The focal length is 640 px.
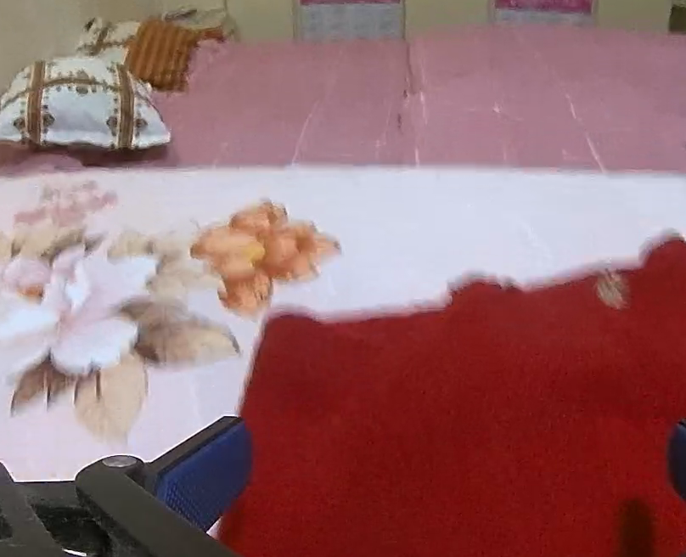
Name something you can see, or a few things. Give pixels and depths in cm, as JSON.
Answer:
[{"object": "red garment", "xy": [547, 407], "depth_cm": 18.7}, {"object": "spread red sweater", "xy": [632, 407], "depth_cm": 18.5}]

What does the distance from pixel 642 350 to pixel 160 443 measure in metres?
0.172

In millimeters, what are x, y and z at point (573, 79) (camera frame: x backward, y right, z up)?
(-1229, 468, 418)

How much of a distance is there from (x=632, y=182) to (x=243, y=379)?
10.08 inches

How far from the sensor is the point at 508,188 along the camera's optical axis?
0.349 metres

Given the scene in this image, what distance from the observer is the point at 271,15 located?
7.578ft

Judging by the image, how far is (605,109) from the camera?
1.075 metres

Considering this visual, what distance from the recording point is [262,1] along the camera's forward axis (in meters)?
2.280

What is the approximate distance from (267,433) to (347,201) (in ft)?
0.563

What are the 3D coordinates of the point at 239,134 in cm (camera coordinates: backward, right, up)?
(-125.6, -21.1, 28.4)

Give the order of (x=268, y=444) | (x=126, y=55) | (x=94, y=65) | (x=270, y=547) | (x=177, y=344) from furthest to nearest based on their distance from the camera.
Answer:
(x=126, y=55) → (x=94, y=65) → (x=177, y=344) → (x=268, y=444) → (x=270, y=547)

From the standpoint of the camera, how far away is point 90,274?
0.297 meters

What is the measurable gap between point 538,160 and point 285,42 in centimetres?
122.9

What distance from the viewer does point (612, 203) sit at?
0.329 metres

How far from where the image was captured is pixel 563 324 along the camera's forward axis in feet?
0.739

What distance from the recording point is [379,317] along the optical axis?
0.243 m

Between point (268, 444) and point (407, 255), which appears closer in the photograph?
point (268, 444)

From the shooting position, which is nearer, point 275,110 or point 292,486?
point 292,486
